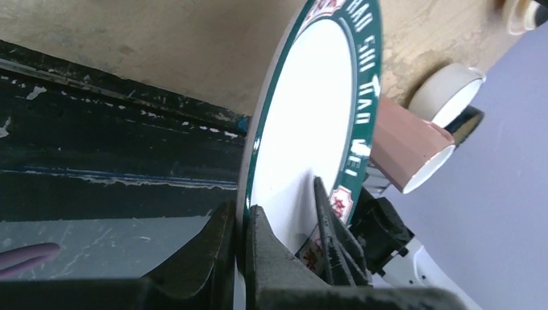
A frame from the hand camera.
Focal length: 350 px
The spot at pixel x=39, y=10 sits 16.4 cm from the camera.
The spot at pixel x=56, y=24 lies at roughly 17.3 cm from the camera.
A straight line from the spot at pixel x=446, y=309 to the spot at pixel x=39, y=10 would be 20.5 cm long.
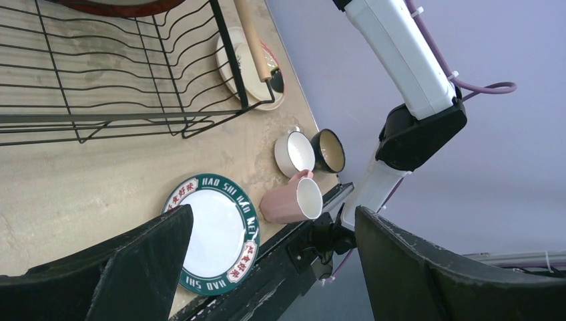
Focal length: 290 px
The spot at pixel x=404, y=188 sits 83.9 cm from the camera.
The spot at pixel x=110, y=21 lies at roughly 47.0 cm from the camera.
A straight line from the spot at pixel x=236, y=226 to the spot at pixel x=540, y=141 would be 69.1 cm long.
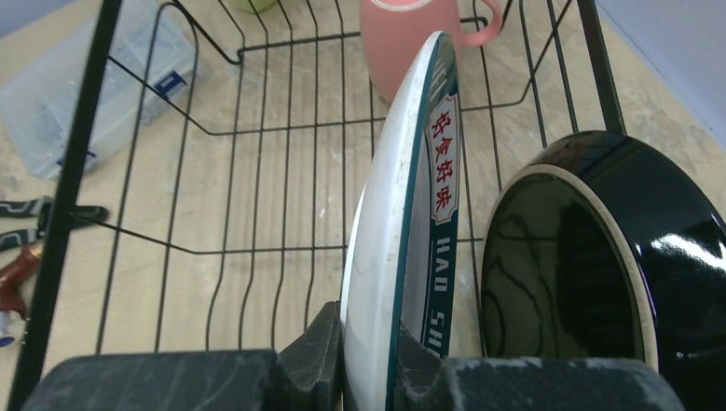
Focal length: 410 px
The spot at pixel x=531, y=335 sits 22.0 cm from the camera.
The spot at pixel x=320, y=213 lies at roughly 36.7 cm from the camera.
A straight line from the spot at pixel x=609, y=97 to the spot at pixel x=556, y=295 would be 10.3 cm long.
